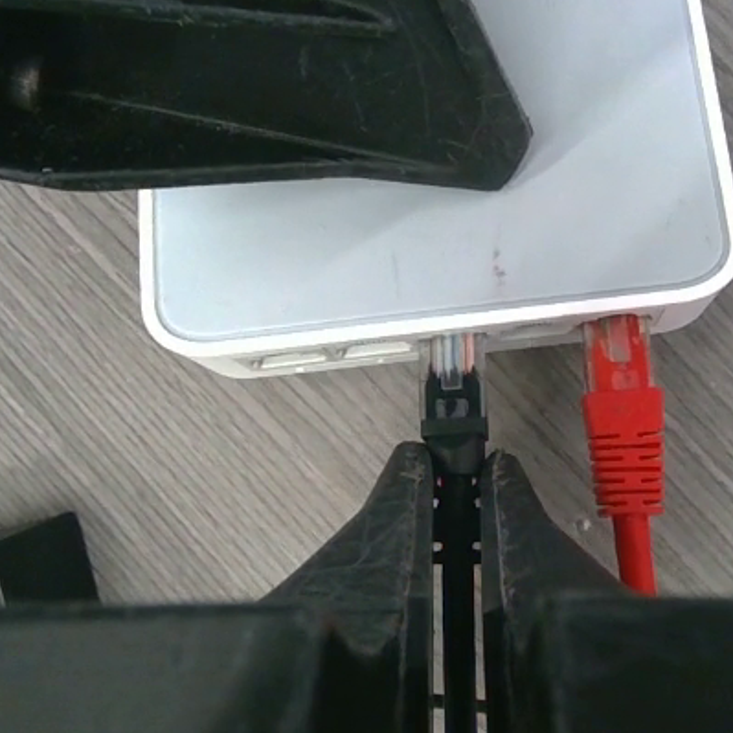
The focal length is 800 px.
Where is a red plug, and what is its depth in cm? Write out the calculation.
Pixel: (627, 416)
Opposite edges: (590, 455), (662, 455)
Size in the image = 662 − 590 = 72 px
True size ≈ 1.2 cm
Depth = focal length × true size / size in the image = 800 × 1.2 / 72 = 13.3 cm
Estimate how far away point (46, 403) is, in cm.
17.8
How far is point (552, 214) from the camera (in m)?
0.134
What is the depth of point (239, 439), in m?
0.175
